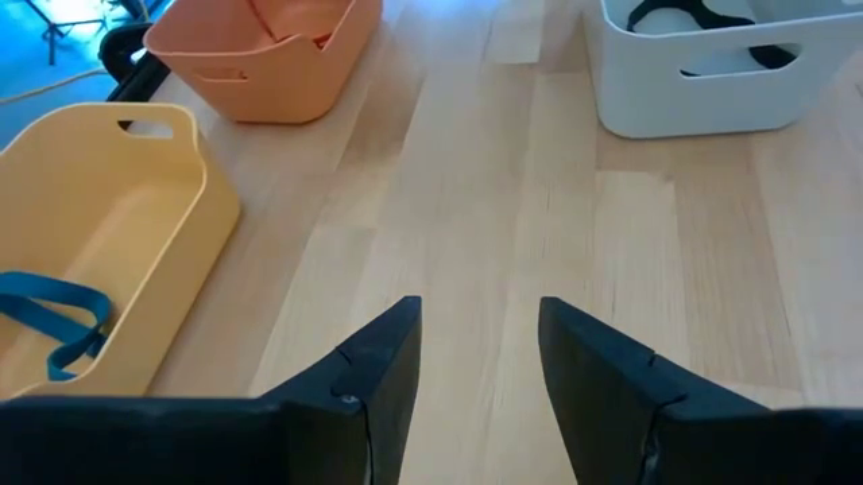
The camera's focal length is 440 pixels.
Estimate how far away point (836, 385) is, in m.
0.197
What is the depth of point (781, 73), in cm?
23.6
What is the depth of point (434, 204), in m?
0.295
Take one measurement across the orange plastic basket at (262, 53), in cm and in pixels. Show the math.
Real size ≈ 14.5 cm
Edge pixels: (163, 61), (355, 61)
Size in pixels = 355 - 163 = 192 px
